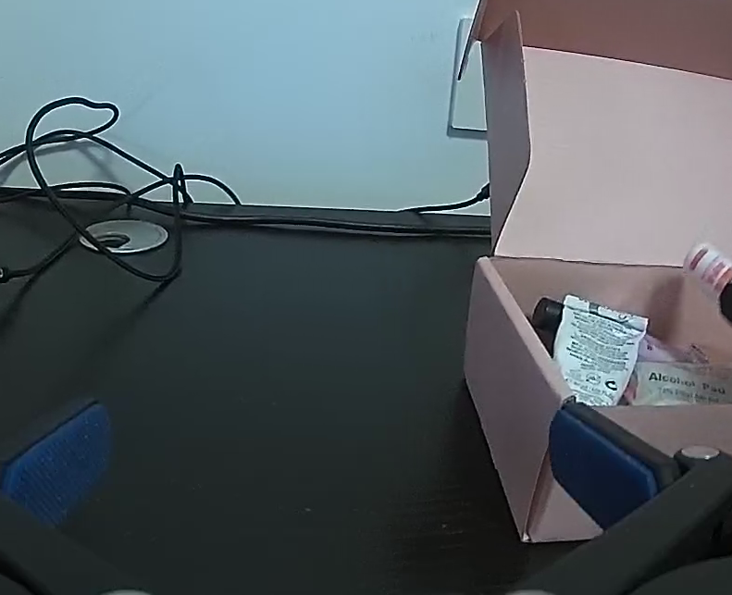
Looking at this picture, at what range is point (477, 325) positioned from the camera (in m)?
0.296

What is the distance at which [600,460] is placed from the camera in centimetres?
11.8

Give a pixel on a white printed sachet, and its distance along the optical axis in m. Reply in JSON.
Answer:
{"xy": [596, 346], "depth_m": 0.272}

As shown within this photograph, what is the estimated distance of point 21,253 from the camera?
1.290ft

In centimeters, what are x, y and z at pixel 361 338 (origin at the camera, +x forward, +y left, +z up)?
(35.0, 0.2, -2.1)

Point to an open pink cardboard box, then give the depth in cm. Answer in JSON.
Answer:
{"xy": [729, 426], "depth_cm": 20.1}

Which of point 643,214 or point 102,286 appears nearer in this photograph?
point 643,214

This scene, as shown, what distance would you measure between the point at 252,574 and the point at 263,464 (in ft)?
0.184

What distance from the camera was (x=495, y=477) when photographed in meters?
0.254

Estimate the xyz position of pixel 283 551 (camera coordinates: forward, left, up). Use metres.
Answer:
(0.208, 0.025, -0.081)

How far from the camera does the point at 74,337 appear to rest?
0.313 meters

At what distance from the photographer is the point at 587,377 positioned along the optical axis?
0.257 m

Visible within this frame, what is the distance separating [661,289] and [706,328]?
0.038 meters

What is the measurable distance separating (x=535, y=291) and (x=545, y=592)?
0.246 meters

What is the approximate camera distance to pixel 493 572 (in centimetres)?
20.8

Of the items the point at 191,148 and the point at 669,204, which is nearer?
the point at 669,204

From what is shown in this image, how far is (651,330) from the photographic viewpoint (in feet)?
1.045

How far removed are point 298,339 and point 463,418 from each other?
95mm
